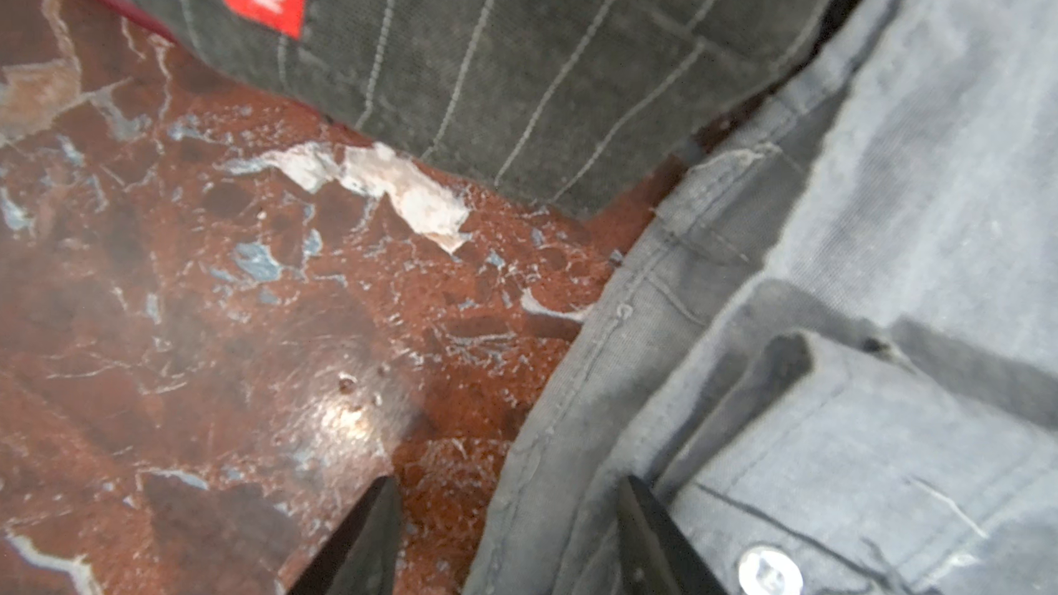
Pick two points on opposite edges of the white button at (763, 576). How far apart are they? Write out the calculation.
Physical size ≈ 1.4 cm
Edges: (738, 576), (801, 576)
Size in pixels = 801 − 738 = 63 px
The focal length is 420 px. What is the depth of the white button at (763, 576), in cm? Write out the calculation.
Distance = focal length × physical size / size in pixels = 420 × 1.4 / 63 = 9.3 cm
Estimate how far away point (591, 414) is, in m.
0.10
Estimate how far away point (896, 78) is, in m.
0.08
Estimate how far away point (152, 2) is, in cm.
5.5
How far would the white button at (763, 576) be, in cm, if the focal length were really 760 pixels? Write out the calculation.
Distance = focal length × physical size / size in pixels = 760 × 1.4 / 63 = 16.9 cm
